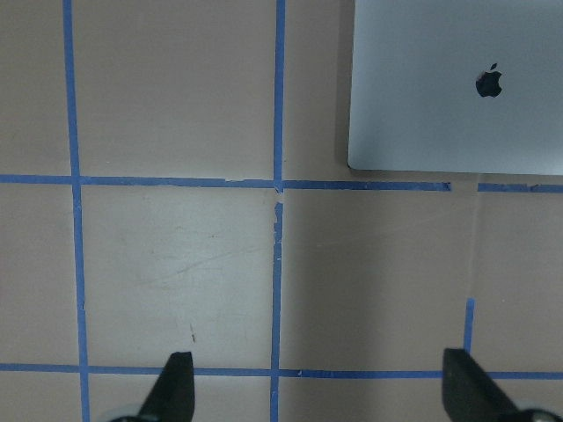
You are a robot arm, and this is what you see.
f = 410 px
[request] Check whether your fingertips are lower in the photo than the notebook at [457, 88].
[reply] Yes.
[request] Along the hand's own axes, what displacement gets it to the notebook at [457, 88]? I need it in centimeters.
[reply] The gripper should go 18.3 cm to the right, 16.4 cm up and 32.6 cm forward.
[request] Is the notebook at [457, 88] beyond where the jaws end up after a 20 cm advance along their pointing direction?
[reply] yes
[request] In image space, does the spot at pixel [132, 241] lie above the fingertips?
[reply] Yes.
